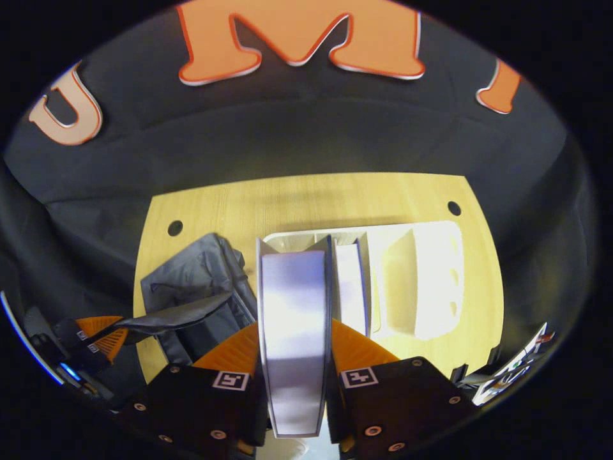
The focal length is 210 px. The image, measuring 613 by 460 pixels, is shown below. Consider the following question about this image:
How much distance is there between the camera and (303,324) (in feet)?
0.33

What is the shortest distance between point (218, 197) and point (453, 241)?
59.8 cm

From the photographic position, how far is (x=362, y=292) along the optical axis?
0.23 metres

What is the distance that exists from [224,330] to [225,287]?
0.372 feet

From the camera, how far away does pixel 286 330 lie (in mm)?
99

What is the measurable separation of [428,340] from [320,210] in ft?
1.59

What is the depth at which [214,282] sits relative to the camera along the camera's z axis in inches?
16.18

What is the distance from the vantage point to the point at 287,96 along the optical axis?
0.24 m

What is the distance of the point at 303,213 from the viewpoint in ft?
1.75

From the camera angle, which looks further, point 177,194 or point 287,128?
point 177,194

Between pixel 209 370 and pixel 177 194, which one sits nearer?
pixel 209 370

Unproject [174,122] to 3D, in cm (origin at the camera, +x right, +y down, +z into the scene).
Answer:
(-21.2, -20.6, 24.0)

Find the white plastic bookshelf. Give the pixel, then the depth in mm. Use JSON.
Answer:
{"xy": [421, 281], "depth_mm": 290}

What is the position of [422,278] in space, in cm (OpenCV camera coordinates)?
(19.5, 8.8, 29.1)

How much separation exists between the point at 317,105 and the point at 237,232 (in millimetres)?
392

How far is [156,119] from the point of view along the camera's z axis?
8.46 inches

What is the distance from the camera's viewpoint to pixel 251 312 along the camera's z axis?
38.7 cm
